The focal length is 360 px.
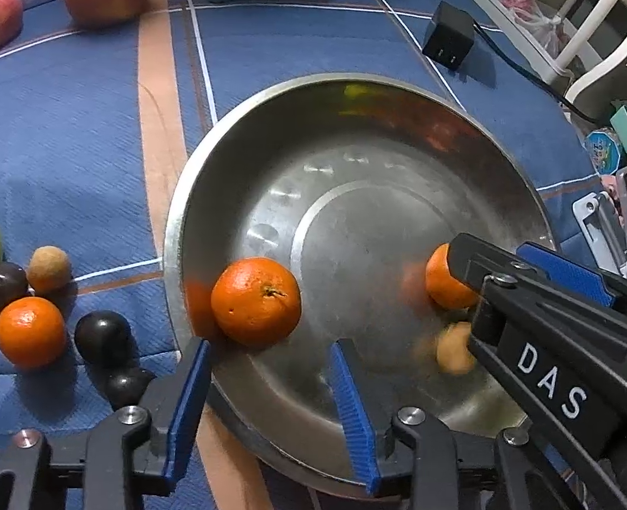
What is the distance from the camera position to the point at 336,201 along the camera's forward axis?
21.1cm

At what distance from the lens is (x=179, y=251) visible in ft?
0.479

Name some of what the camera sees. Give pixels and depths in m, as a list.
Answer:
- steel basin [349,202]: 0.213 m
- dark plums [102,338]: 0.137 m

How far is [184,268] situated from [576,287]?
167 mm

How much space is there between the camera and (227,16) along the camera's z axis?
0.249 metres

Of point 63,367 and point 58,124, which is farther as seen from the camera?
point 58,124

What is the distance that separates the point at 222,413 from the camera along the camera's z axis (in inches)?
5.04

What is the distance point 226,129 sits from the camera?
0.562ft

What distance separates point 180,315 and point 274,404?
2.37 inches

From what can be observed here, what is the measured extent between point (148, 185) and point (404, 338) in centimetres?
16.5

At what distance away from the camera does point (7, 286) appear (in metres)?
0.127

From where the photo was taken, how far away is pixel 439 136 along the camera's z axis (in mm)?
230

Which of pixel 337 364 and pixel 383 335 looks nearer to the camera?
pixel 337 364

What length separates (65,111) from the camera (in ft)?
0.605

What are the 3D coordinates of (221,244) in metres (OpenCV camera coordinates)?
(-0.046, -0.005, 0.176)

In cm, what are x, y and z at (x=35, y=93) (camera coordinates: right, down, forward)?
(-19.7, -12.0, 18.5)

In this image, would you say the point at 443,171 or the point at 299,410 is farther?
the point at 443,171

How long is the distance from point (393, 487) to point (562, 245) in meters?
0.273
